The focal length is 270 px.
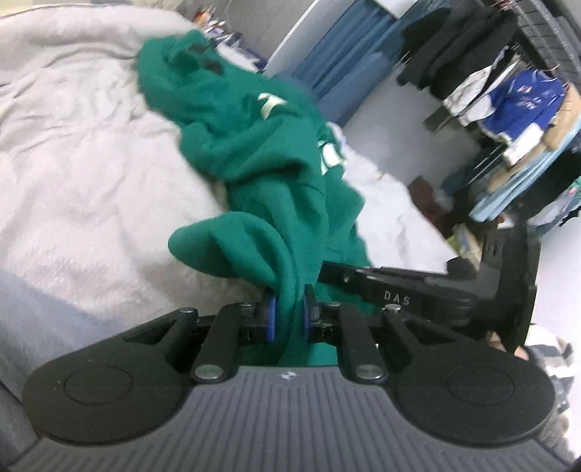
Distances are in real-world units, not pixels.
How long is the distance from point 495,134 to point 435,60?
1.863ft

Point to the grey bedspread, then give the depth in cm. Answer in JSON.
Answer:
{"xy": [73, 163], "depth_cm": 24.0}

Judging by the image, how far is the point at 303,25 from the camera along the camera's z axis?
3.962 feet

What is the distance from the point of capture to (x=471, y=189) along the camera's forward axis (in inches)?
71.43

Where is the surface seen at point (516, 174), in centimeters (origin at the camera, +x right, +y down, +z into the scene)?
(138.8, -33.5, 119.4)

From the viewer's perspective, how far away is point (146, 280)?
9.09 inches

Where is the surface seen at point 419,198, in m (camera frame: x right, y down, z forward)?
(1.133, -0.268, 2.163)

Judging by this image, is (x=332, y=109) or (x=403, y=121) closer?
(x=332, y=109)

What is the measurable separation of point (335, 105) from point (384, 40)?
2.836ft

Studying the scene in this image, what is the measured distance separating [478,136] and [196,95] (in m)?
1.83

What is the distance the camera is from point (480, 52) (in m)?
0.85

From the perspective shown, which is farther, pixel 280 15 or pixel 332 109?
pixel 332 109

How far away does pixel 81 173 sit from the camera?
0.24m

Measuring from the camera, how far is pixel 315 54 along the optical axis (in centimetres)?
186.4

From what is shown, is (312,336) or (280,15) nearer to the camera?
(312,336)

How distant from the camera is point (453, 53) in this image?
3.227 ft

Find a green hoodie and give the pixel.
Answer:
(254, 145)

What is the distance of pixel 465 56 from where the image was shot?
3.032ft

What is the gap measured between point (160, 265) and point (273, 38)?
146.4 cm
